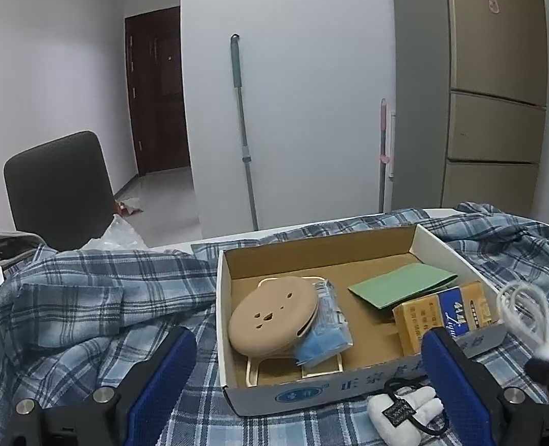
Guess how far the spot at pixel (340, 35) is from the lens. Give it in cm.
119.0 centimetres
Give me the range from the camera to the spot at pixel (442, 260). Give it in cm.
31.2 centimetres
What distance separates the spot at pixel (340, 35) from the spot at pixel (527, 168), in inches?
39.0 inches
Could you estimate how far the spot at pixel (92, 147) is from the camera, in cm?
85.6 centimetres
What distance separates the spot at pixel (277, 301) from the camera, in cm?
24.8 centimetres
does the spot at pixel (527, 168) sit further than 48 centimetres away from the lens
yes
